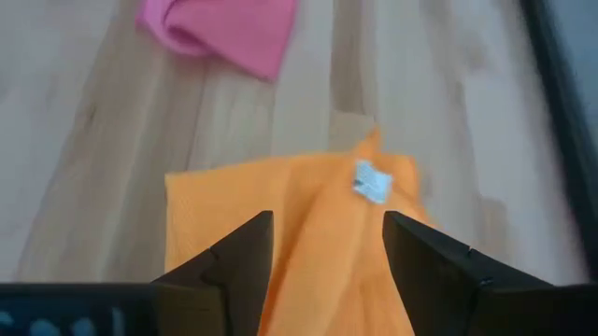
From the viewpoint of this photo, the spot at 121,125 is 20.4 centimeters away.
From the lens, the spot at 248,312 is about 7.3 centimeters away.
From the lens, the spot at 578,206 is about 26.3 centimeters away.
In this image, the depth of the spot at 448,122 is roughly 26.8 centimeters.
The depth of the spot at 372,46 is 27.9 centimeters.
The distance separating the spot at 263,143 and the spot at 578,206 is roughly 27.8 centimeters.
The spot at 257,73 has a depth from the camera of 23.8 centimeters.
